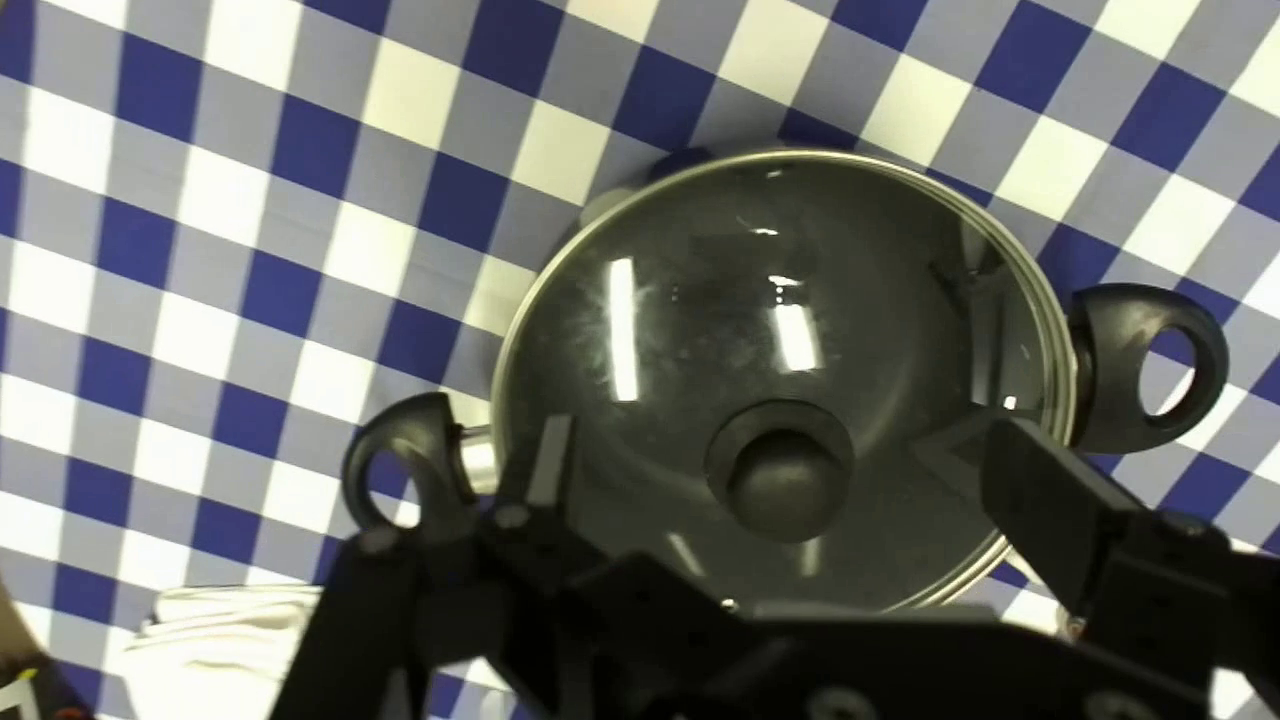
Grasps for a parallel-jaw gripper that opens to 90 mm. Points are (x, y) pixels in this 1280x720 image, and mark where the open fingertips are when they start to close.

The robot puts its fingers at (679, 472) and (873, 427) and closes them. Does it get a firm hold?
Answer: Yes

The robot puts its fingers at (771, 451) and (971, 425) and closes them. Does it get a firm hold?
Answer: No

